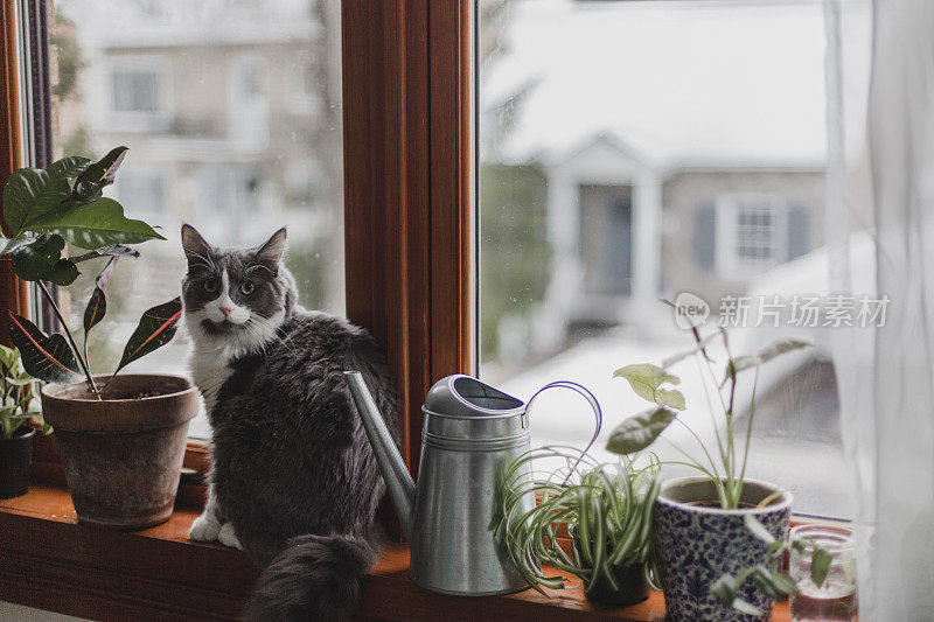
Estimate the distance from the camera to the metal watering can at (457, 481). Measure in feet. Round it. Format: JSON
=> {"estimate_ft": 4}
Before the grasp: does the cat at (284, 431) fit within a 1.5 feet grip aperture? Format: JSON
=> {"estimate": true}
